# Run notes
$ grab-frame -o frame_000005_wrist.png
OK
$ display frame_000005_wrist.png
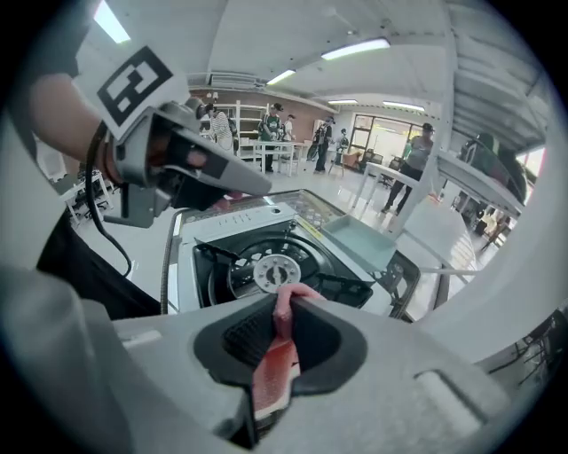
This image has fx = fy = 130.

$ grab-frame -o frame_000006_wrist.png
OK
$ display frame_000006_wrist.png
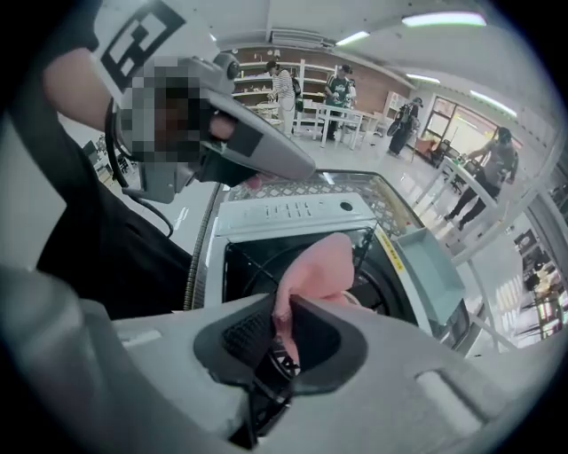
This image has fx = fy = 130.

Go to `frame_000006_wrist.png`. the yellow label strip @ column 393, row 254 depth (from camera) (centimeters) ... 16.1
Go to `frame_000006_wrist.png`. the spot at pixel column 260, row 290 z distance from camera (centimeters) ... 12.9
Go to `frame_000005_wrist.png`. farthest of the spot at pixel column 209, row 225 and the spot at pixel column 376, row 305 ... spot at pixel column 209, row 225
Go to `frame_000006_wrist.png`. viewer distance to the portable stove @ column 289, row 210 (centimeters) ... 20.1
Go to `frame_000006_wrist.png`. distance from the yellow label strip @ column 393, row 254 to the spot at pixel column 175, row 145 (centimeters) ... 27.2
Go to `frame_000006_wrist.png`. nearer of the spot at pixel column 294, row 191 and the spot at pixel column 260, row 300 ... spot at pixel column 260, row 300
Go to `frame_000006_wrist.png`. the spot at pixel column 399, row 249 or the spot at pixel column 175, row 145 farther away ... spot at pixel column 399, row 249
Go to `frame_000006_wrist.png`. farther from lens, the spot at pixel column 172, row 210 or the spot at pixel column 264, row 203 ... spot at pixel column 172, row 210
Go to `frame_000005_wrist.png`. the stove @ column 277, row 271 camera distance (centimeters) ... 19.6
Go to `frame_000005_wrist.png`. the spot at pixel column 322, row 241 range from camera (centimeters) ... 25.1
